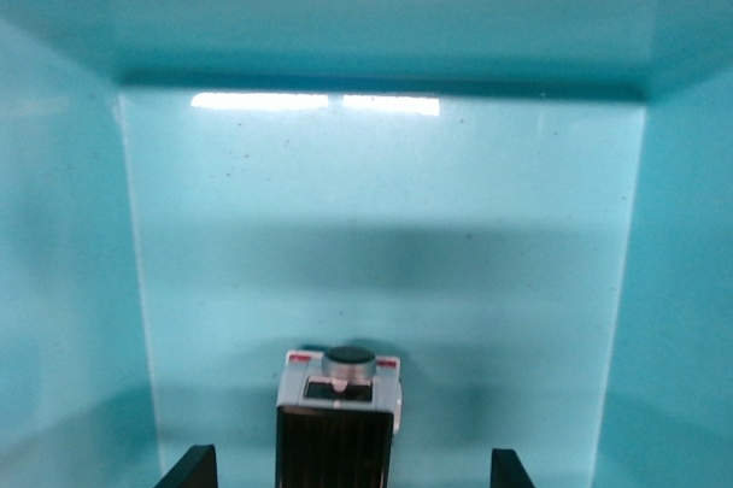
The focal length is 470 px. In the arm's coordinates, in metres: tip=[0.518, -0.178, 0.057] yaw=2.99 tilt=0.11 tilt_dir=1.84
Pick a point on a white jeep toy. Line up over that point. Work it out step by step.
White jeep toy: at (335, 463)
Going straight down, the gripper lands at: (358, 449)
Gap right in the image: about -0.008 m
Gap up in the image: about -0.005 m
Image right, in the arm's axes = (cos(yaw), sin(yaw)) = (cos(2.99), sin(2.99)) = (-0.989, 0.151)
Image up, in the arm's axes = (-sin(yaw), cos(yaw)) = (-0.151, -0.989)
Move = gap right * image right + gap up * image up = -0.008 * (-0.989, 0.151) + (-0.005) * (-0.151, -0.989) = (0.009, 0.004) m
Goal = tip + move = (0.518, -0.178) + (0.009, 0.004) = (0.527, -0.174) m
Distance to move = sqrt(0.009^2 + 0.004^2) = 0.010 m
Lined up before moving (within 0.02 m)? 0.010 < 0.02, so yes
